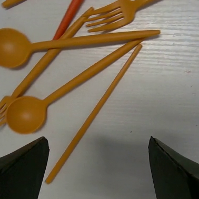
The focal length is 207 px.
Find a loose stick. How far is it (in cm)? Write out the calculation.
Position in the image: (96, 110)
Edge pixels: (46, 183), (140, 44)
Size in pixels = √((140 − 46)² + (183 − 44)²) = 168 px
Real size ≈ 19.0 cm
Distance from the camera = focal length × real size ÷ size in pixels = 207 × 19.0 ÷ 168 = 23.4 cm
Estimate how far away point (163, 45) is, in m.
0.192
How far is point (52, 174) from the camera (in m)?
0.245
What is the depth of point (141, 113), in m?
0.210
